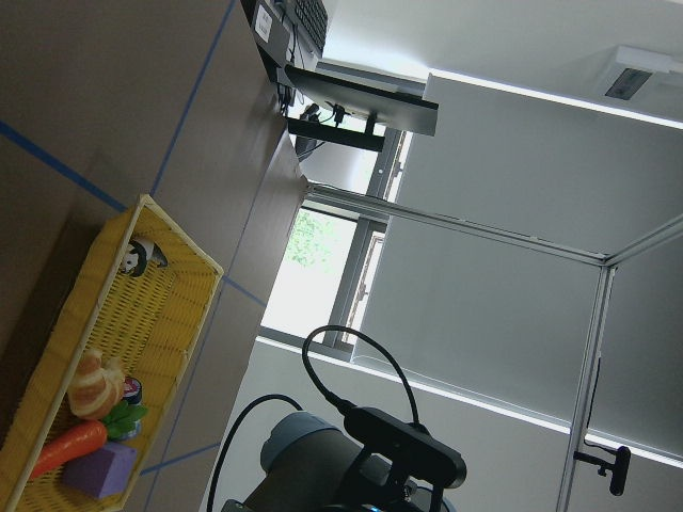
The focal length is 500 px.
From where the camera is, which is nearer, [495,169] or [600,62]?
[600,62]

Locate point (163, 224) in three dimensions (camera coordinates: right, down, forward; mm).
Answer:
(-227, -43, 631)

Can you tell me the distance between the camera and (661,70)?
2.214 m

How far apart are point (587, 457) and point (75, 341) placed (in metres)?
1.261

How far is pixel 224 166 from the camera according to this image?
906 millimetres

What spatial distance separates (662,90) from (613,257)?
61.81 inches

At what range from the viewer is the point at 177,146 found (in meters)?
0.727

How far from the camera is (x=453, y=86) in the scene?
2743 mm

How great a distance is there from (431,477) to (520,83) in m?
2.751

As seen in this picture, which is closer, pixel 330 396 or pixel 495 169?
pixel 330 396

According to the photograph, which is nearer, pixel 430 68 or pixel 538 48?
pixel 538 48

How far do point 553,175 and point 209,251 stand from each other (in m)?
2.194

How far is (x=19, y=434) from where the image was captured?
0.520m

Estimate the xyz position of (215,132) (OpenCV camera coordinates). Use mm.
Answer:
(-212, -211, 832)

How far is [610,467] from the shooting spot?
1.250 meters

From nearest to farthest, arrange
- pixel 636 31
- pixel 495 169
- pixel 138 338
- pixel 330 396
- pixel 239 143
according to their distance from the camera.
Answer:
pixel 330 396 → pixel 138 338 → pixel 239 143 → pixel 636 31 → pixel 495 169

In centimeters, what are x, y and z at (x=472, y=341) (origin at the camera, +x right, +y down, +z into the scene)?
(65.6, 42.1, 248.7)

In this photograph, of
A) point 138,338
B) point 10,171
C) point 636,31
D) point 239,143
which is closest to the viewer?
point 10,171

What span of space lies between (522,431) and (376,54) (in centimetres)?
212.5

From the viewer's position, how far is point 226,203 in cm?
96.1

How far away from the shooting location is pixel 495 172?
263.8cm

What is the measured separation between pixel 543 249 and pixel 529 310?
1163 millimetres

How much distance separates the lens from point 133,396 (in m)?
0.701
